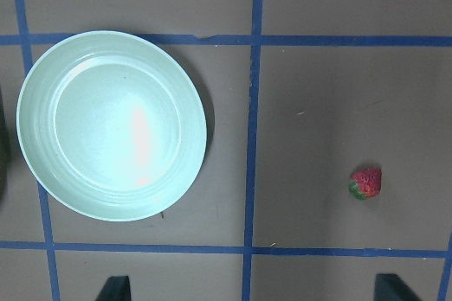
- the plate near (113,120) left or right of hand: left
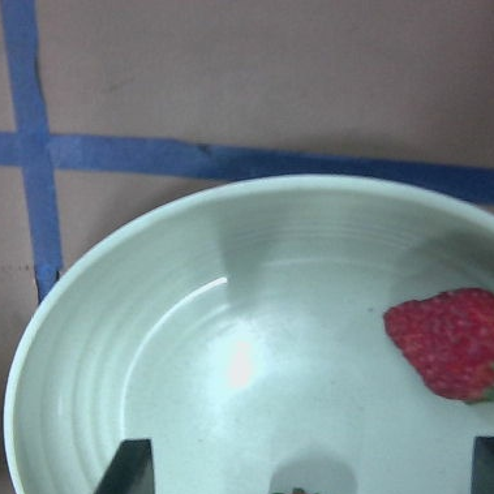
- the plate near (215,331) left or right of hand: left
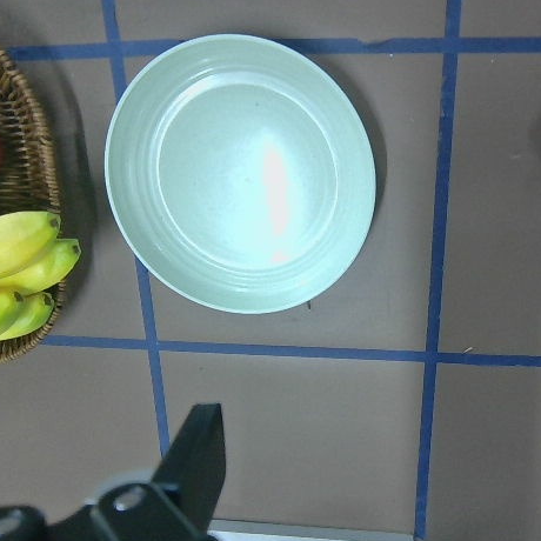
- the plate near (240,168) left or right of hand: left
